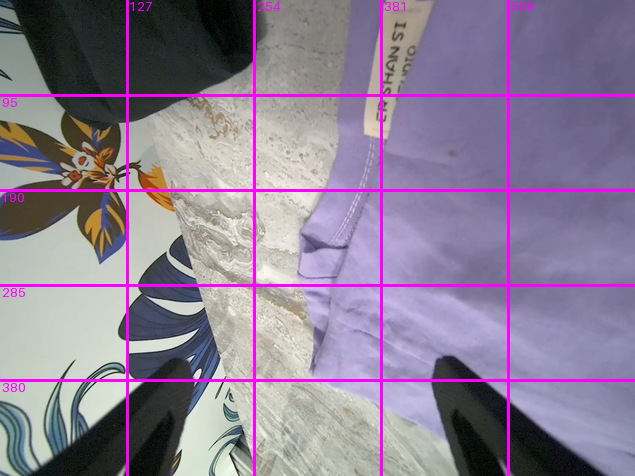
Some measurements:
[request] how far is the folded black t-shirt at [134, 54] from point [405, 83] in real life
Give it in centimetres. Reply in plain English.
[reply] Roughly 12.3 centimeters in a straight line.
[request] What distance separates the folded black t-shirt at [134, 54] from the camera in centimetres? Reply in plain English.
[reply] Approximately 11.9 centimeters.
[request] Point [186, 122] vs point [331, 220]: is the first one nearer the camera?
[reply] no
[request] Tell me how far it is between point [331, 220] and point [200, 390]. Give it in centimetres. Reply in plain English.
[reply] Approximately 34.3 centimeters.
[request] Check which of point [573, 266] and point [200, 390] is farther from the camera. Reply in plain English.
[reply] That would be point [200, 390].
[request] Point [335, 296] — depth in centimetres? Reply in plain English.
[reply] Approximately 15.9 centimeters.
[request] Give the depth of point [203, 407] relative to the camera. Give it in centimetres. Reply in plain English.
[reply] It's roughly 37.4 centimeters from the lens.
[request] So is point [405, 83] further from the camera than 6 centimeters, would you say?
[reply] yes
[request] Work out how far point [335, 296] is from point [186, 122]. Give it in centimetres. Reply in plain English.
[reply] Best guess: 14.3 centimeters.
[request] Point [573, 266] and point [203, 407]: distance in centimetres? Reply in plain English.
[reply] About 42.7 centimeters.
